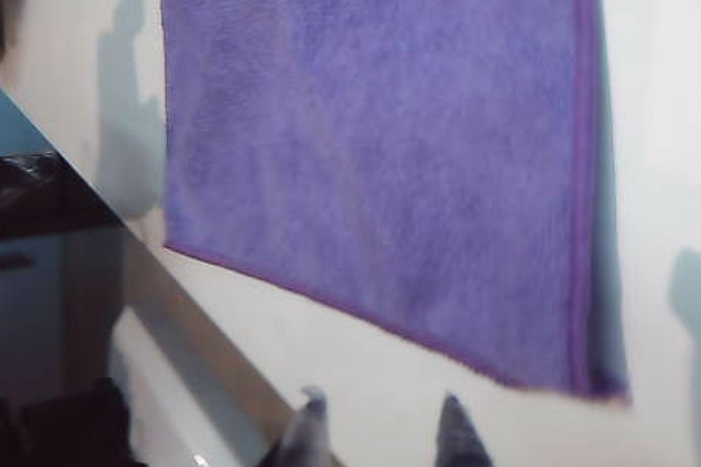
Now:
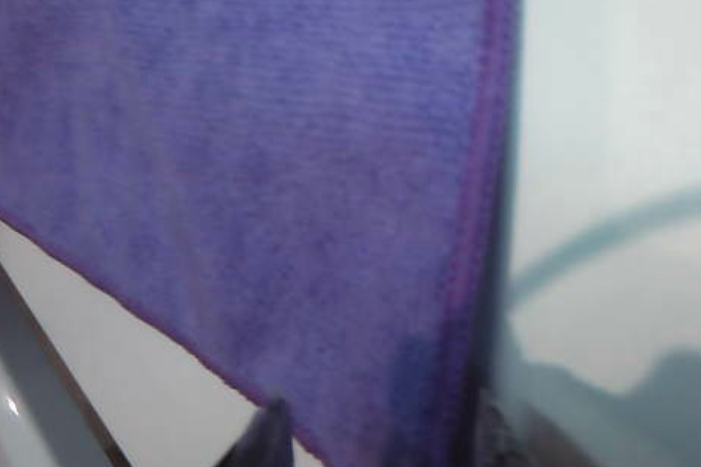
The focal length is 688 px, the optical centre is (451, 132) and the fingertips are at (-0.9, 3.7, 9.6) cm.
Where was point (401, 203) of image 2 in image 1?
[529, 157]
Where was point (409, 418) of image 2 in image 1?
[553, 313]
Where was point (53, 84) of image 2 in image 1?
[241, 134]
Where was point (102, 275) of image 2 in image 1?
[291, 278]
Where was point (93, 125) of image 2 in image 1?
[277, 159]
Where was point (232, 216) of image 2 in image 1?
[402, 196]
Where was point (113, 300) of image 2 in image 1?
[303, 298]
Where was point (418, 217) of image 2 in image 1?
[543, 163]
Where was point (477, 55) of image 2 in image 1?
[572, 39]
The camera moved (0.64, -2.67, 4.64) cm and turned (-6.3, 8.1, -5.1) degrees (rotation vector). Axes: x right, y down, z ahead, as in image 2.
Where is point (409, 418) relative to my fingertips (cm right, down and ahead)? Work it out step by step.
Same point in image 1: (553, 313)
Lens distortion: small
Corrected for the turn = (553, 313) rotated by (6.3, -8.1, 5.1) degrees = (441, 237)
Disparity in y = 237 − 418 = -181 px
Pixels from centre = 237 − 132 = 105 px
Depth = (focal length × move down − pixels from centre × move ahead) / disparity = (688 × (-2.67) − 105 × 4.64) / (-181) = (-1836.96 − 487.2) / (-181) = -2324.16 / (-181) = 12.8 cm
Right of the camera = (x − centre x) × depth / focal length = (409 − 451) × 12.8 / 688 = -0.8 cm
Down from the camera = (y − centre y) × depth / focal length = (418 − 132) × 12.8 / 688 = 5.3 cm
From the fingertips = (right, down, depth) − fingertips = (-0.8, 5.3, 12.8) − (-0.9, 3.7, 9.6) = (0.1, 1.6, 3.2) cm
Between the fingers? no
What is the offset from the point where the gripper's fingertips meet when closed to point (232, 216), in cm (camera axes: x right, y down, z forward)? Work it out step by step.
Same point in image 1: (402, 196)
Lens distortion: small
Corrected for the turn = (402, 196) rotated by (6.3, -8.1, 5.1) degrees = (301, 112)
Disparity in y = 112 − 216 = -104 px
Pixels from centre = 112 − 132 = -20 px
Depth = (focal length × move down − pixels from centre × move ahead) / disparity = (688 × (-2.67) − (-20) × 4.64) / (-104) = (-1836.96 − (-92.8)) / (-104) = -1744.16 / (-104) = 16.8 cm
Right of the camera = (x − centre x) × depth / focal length = (232 − 451) × 16.8 / 688 = -5.3 cm
Down from the camera = (y − centre y) × depth / focal length = (216 − 132) × 16.8 / 688 = 2.1 cm
From the fingertips = (right, down, depth) − fingertips = (-5.3, 2.1, 16.8) − (-0.9, 3.7, 9.6) = (-4.4, -1.6, 7.2) cm
Between the fingers? no
